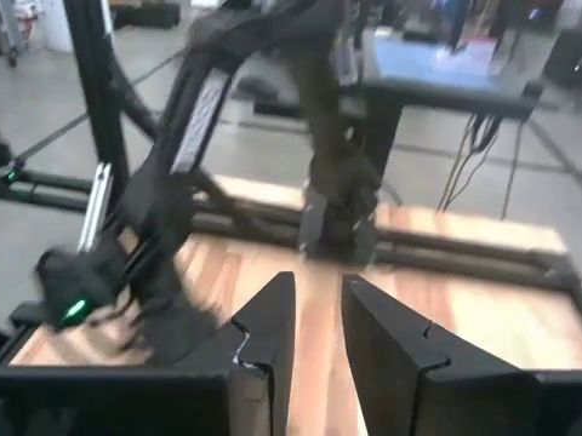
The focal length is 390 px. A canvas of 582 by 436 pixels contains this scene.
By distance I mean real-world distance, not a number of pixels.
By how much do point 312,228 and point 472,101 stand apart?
1.849ft

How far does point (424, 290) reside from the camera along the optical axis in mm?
590

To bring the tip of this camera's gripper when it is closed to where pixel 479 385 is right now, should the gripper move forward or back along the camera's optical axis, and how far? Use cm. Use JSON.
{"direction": "back", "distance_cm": 6.4}

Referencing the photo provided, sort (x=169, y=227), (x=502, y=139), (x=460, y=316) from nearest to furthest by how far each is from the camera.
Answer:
(x=169, y=227)
(x=460, y=316)
(x=502, y=139)

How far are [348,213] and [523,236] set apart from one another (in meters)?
0.35

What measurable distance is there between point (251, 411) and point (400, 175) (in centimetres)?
265.9

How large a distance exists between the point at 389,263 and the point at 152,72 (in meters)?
3.51

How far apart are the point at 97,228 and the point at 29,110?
280.0 centimetres

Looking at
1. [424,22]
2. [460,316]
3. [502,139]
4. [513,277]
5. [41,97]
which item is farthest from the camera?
[502,139]

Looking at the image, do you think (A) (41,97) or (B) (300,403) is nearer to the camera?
(B) (300,403)

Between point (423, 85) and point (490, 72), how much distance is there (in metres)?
0.21

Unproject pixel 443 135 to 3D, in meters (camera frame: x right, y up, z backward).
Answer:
(1.199, 0.654, -3.123)

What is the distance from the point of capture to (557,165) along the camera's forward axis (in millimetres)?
2937

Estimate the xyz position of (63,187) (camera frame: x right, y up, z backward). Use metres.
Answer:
(-0.406, 0.055, -0.686)

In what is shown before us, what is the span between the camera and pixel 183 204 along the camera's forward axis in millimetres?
377

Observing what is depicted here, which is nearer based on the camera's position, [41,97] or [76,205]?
[76,205]

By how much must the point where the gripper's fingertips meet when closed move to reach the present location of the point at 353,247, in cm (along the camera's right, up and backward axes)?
(9.0, -2.8, -51.0)

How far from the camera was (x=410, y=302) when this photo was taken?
569 millimetres

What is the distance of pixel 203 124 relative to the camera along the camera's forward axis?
1.158ft

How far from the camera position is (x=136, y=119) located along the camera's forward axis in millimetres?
541

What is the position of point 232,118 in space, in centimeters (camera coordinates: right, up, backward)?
(-45.0, 76.2, -298.8)

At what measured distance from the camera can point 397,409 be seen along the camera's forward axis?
6.9cm

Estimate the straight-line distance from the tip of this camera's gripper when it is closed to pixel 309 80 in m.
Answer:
0.35

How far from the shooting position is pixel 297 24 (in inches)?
13.56

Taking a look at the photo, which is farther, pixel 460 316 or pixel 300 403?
pixel 460 316

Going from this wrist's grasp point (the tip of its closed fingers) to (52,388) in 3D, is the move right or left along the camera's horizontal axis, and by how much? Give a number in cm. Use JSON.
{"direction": "left", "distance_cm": 2.9}

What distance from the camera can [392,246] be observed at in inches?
25.41
